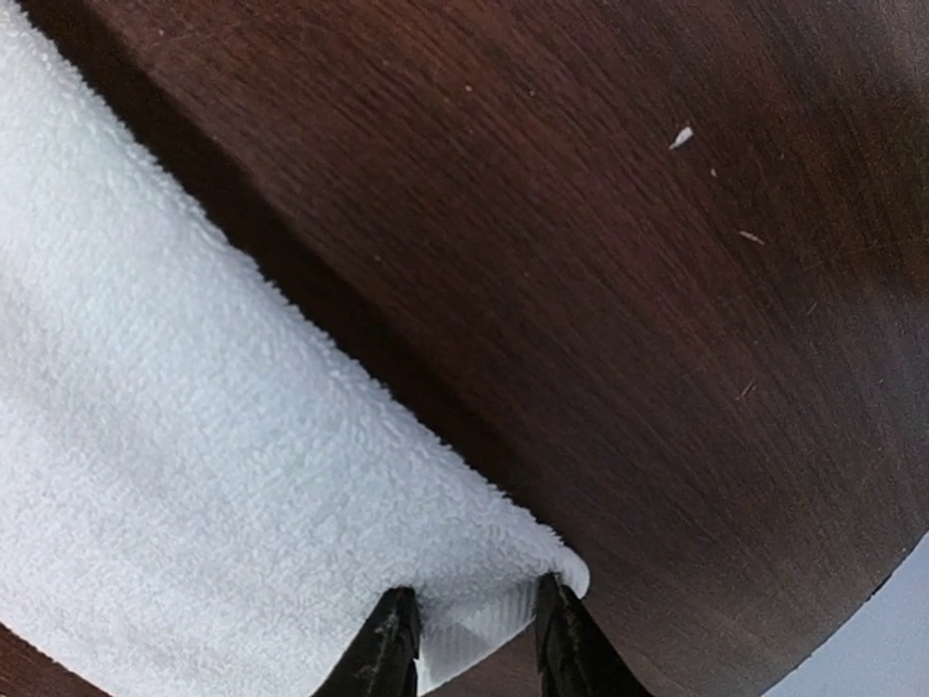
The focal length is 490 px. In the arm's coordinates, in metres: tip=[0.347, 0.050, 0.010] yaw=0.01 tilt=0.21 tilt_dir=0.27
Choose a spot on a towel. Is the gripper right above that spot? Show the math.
Towel: pixel (218, 492)
Where the gripper would land: (477, 603)
Error right in the image ≈ -0.045 m
Error up in the image ≈ 0.034 m
Image right, in the arm's axes = (cos(yaw), sin(yaw)) = (cos(0.01), sin(0.01)) = (1.000, 0.010)
Image up, in the arm's axes = (-sin(yaw), cos(yaw)) = (-0.010, 1.000)
Move = error right × image right + error up × image up = -0.045 × (1.000, 0.010) + 0.034 × (-0.010, 1.000) = (-0.045, 0.034) m
New position = tip + move = (0.347, 0.050) + (-0.045, 0.034) = (0.302, 0.084) m
Distance to move = √((-0.045)² + 0.034²) = 0.056 m
Lined up (within 0.02 m)? 0.056 ≥ 0.02, so no
